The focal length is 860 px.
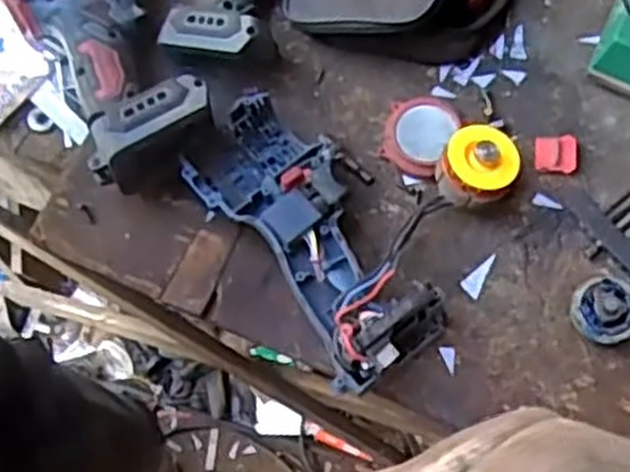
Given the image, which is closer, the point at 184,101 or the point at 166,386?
the point at 184,101

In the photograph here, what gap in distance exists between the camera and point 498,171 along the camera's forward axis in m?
0.52

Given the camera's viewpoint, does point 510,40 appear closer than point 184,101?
No

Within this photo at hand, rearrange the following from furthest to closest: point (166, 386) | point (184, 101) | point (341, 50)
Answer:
point (166, 386) > point (341, 50) > point (184, 101)

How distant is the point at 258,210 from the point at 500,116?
176 millimetres

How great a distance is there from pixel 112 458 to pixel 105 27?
39.7 centimetres

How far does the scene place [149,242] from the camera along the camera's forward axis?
21.49 inches

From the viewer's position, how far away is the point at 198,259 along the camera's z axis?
54.1 cm

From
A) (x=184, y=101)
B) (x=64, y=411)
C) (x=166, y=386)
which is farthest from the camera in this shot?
(x=166, y=386)

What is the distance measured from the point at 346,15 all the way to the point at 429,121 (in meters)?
0.09

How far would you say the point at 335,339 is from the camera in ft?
1.62

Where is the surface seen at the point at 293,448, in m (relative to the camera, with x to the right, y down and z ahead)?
(-0.034, 0.339, 1.363)

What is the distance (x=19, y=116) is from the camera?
1.856 feet

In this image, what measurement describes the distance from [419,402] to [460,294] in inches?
2.91

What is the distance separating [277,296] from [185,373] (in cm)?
87.9

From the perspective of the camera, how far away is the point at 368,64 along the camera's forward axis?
57.8 centimetres

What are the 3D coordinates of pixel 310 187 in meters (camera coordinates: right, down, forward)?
(-0.003, -0.029, 0.518)

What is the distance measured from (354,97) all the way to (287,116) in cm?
4.7

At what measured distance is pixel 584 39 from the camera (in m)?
0.59

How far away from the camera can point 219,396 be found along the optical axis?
1375 millimetres

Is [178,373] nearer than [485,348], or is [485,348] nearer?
[485,348]

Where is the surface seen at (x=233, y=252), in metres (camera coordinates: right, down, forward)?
(-0.052, 0.010, 0.543)

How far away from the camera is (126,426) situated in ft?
2.56
